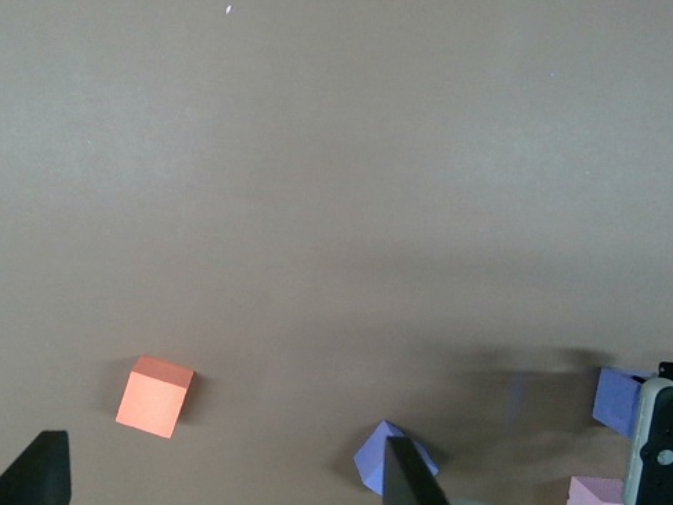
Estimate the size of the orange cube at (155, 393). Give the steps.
Real span ≈ 7.7 cm
Edge pixels: (143, 429), (166, 361)
Span in the image = √((166 − 143)² + (429 − 361)²) = 72 px
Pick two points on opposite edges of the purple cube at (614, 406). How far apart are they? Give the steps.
Real span ≈ 6.7 cm
Edge pixels: (608, 427), (627, 371)
Span in the image = √((627 − 608)² + (427 − 371)²) = 59 px
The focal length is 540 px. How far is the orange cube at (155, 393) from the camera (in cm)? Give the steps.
Distance from the camera = focal length × real span ÷ span in the image = 540 × 7.7 ÷ 72 = 57.8 cm
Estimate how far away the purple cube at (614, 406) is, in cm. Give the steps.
Distance from the camera = focal length × real span ÷ span in the image = 540 × 6.7 ÷ 59 = 61.3 cm
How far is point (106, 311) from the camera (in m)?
0.609
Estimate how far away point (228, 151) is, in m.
0.586
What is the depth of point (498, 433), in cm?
63.4
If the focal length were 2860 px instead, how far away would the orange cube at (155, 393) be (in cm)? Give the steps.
Distance from the camera = focal length × real span ÷ span in the image = 2860 × 7.7 ÷ 72 = 305.9 cm
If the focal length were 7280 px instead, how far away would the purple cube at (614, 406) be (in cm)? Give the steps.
Distance from the camera = focal length × real span ÷ span in the image = 7280 × 6.7 ÷ 59 = 826.7 cm
